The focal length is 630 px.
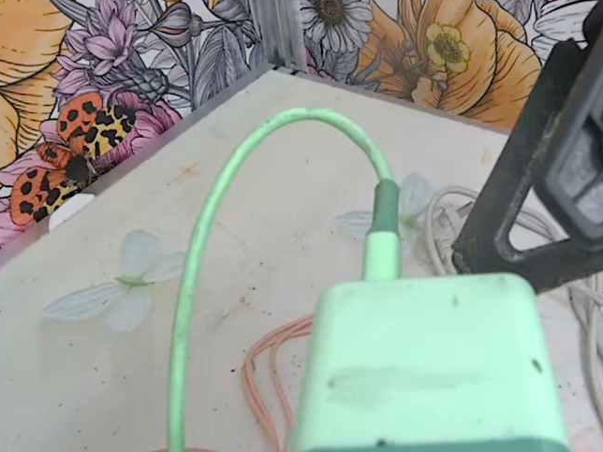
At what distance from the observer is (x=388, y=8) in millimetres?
757

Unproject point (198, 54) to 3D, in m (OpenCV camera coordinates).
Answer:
(-0.116, -0.194, 0.783)

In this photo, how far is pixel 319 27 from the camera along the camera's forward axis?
0.838m

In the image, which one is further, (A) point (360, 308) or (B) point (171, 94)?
(B) point (171, 94)

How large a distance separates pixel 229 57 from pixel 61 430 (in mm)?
482

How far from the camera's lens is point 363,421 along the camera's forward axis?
0.094 meters

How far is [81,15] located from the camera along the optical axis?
64.8cm

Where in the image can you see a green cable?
[189, 310]

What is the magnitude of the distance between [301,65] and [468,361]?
2.707ft

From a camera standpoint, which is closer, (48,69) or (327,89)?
(48,69)

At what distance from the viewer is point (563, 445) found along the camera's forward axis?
3.39 inches

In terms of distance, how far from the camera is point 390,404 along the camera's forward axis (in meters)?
0.095

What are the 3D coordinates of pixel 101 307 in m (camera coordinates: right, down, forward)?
(-0.153, 0.058, 0.562)

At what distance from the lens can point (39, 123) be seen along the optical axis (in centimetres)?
65.5

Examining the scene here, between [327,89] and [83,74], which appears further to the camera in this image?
[327,89]

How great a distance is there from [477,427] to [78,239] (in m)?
0.584

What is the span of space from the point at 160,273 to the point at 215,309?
0.068 metres

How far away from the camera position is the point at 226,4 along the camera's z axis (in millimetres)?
795
